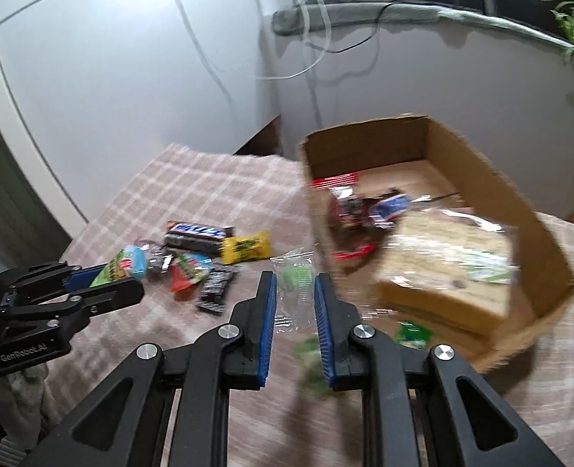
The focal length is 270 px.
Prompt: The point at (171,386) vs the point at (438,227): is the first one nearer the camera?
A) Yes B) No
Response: A)

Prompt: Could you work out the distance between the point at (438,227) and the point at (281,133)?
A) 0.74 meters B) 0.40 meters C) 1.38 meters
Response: A)

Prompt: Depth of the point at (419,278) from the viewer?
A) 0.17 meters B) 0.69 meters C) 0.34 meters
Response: A)

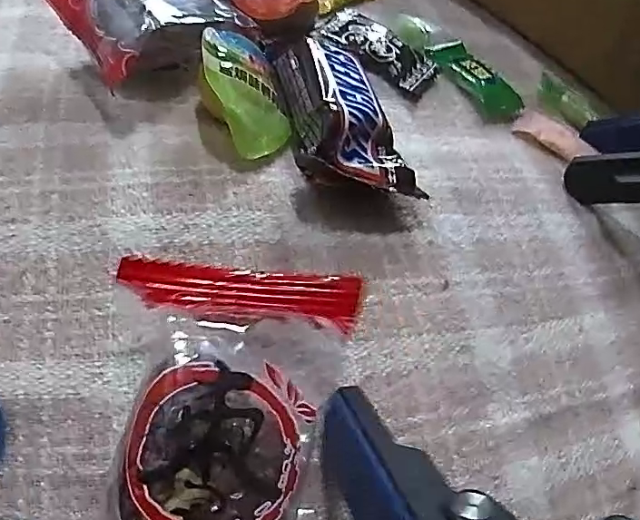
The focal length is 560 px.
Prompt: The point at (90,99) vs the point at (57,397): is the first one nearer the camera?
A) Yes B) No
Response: B)

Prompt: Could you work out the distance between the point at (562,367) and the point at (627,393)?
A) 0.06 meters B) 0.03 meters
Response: B)

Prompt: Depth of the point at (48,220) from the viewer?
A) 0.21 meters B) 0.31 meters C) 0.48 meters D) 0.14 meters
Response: D)

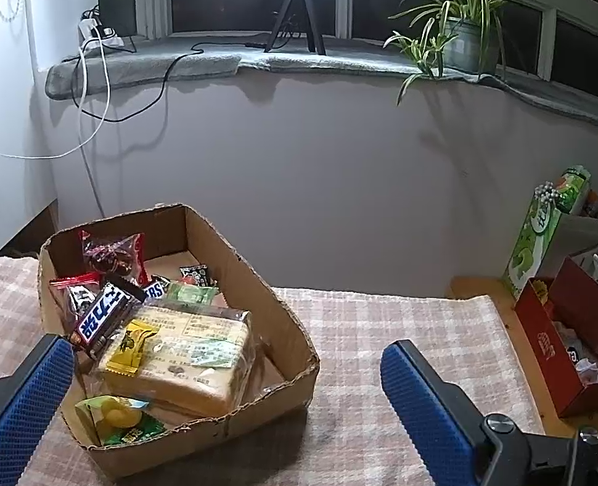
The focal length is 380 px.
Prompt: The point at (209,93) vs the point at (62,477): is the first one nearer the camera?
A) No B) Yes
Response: A)

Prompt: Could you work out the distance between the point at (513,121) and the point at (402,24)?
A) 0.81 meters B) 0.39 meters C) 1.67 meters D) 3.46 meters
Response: A)

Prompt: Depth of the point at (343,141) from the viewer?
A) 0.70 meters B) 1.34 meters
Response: A)

